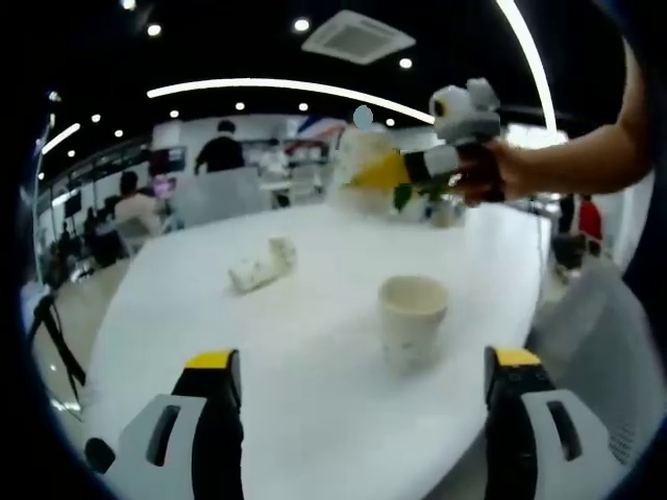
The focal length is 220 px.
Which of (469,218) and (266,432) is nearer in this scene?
(266,432)

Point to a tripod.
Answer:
(59, 345)

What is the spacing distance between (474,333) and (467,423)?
0.153 m

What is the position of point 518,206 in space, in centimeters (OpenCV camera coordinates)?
(235.9, -72.2, 254.8)

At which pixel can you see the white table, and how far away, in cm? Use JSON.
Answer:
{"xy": [261, 344], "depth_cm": 26.6}

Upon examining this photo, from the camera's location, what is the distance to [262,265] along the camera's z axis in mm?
389

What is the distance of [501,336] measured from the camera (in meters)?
0.267

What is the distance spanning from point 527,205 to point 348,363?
3335 mm

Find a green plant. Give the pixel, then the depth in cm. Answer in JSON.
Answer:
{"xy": [402, 196], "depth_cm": 82.4}

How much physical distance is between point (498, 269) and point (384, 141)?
463 mm

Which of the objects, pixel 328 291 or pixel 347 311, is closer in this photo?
pixel 347 311

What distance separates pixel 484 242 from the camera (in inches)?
26.67

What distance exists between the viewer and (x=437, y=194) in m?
0.822

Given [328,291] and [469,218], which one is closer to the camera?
[328,291]

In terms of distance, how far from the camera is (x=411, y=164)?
184 millimetres

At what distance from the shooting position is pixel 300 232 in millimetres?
745

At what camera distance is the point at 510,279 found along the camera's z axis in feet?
1.418

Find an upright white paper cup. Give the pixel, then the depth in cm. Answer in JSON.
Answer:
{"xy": [414, 322], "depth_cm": 18.7}

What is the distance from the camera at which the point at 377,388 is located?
0.694ft

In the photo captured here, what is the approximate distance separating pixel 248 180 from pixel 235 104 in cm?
448.1

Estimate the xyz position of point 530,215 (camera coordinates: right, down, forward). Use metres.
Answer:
(1.445, -0.342, 1.398)
